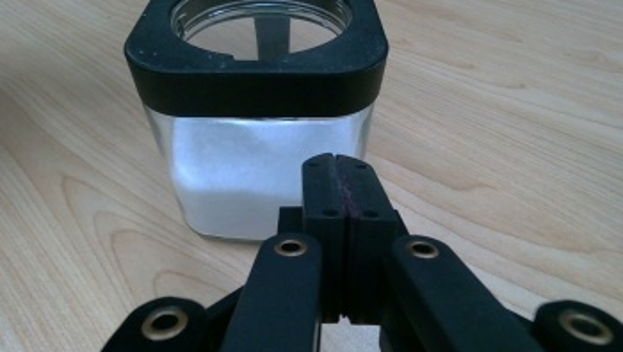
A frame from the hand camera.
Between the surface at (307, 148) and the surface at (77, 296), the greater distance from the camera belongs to the surface at (77, 296).
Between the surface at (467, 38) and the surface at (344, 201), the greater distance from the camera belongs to the surface at (467, 38).
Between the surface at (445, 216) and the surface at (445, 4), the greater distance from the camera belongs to the surface at (445, 4).
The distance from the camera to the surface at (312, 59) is 0.10 metres.
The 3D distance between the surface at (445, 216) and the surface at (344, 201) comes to 0.10 metres.
